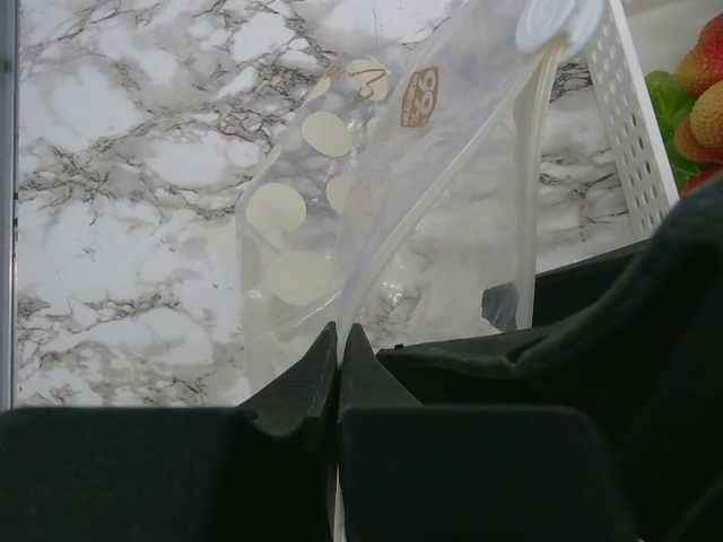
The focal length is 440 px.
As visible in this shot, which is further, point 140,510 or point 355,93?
point 355,93

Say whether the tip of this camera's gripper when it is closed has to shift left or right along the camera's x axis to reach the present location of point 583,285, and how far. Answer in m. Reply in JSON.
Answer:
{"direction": "right", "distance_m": 0.077}

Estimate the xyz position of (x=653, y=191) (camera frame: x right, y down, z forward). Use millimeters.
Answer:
(162, -48, 246)

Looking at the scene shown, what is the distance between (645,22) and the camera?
1.016ft

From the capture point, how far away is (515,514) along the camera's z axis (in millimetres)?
29

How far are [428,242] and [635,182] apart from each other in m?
0.138

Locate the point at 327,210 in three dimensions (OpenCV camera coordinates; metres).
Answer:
(-0.031, -0.053, 0.356)

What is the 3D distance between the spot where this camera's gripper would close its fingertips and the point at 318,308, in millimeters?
199

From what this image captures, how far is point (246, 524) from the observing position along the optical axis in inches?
1.58

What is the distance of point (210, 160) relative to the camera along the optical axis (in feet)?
1.264

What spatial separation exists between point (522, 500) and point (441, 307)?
0.996 ft

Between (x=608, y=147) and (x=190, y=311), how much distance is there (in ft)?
1.159

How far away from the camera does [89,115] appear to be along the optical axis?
419 millimetres

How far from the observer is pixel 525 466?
31 millimetres

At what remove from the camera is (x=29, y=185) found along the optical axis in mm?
432

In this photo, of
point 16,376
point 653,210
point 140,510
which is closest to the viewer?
point 140,510

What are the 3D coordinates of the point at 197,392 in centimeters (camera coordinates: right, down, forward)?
(-14.4, 9.9, 37.7)

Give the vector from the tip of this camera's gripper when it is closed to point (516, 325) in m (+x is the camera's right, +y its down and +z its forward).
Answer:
(0.064, 0.000, 0.019)

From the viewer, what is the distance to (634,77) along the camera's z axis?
9.18 inches

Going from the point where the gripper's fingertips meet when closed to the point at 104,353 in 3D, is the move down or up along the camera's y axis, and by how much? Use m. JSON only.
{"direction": "down", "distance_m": 0.052}

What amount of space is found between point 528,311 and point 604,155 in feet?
0.687

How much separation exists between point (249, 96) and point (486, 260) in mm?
244

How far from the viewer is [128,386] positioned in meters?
0.394

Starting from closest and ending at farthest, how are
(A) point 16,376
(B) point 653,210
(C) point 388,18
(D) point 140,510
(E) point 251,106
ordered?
(D) point 140,510, (B) point 653,210, (C) point 388,18, (E) point 251,106, (A) point 16,376

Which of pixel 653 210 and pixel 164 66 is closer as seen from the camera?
pixel 653 210

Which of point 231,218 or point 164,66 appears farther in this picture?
point 164,66

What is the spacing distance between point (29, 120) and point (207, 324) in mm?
286
